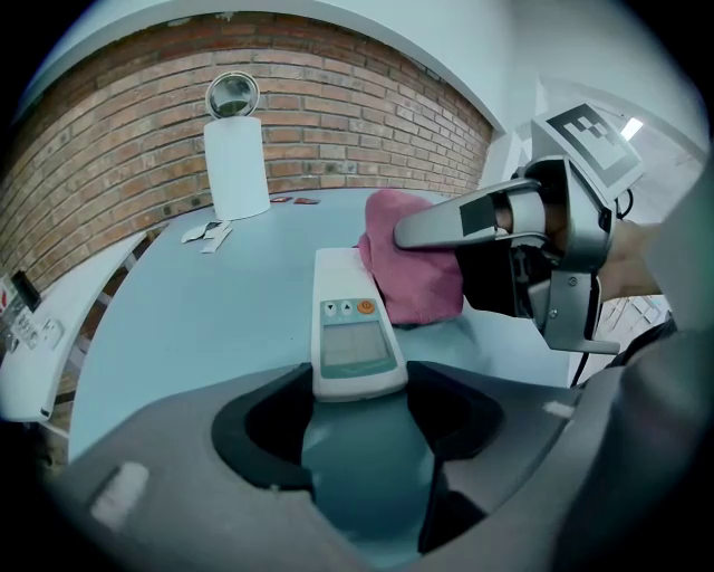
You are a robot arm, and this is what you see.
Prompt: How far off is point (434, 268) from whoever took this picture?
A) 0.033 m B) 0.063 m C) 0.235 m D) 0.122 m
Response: D) 0.122 m

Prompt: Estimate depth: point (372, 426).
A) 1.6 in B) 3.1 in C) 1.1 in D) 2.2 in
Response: B) 3.1 in

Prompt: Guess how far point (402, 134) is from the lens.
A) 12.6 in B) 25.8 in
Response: B) 25.8 in

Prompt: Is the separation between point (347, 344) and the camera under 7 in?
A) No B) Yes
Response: B) Yes

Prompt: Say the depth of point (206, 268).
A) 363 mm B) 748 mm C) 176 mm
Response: C) 176 mm

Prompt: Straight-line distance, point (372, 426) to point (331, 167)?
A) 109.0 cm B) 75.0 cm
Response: B) 75.0 cm

